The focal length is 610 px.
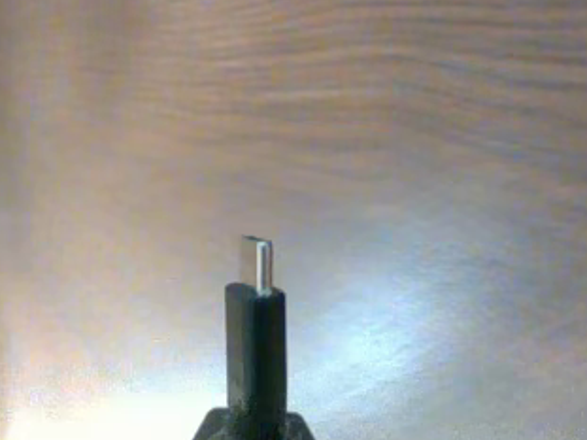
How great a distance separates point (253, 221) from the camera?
0.240m

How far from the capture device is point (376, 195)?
0.591ft

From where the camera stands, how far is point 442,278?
162 millimetres

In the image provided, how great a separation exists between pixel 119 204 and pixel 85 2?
0.467 ft

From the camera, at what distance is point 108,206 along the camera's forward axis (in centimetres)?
39.0

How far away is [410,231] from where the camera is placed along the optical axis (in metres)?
0.170

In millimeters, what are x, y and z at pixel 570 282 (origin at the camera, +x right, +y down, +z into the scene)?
(59, 13, 132)

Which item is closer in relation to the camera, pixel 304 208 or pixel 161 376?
pixel 304 208

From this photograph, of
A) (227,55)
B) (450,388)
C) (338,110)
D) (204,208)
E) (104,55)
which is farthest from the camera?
(104,55)

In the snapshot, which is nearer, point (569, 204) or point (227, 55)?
point (569, 204)

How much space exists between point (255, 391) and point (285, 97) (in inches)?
5.75

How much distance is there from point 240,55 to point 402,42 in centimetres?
8.9

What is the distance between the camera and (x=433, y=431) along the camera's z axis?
6.63 inches

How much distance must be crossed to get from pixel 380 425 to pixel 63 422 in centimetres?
44.9

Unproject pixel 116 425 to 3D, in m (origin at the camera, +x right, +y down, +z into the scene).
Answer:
(-0.122, 0.141, 0.414)

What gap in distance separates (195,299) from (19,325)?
0.497m

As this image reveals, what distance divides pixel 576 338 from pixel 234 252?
0.149 m

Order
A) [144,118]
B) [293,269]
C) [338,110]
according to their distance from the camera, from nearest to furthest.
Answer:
[338,110] < [293,269] < [144,118]

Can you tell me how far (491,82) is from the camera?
0.474ft

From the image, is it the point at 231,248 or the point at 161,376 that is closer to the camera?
the point at 231,248

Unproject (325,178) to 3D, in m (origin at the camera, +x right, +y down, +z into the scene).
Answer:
(0.010, -0.014, 0.200)

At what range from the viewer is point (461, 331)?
0.158 metres

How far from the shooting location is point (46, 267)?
1.842 ft
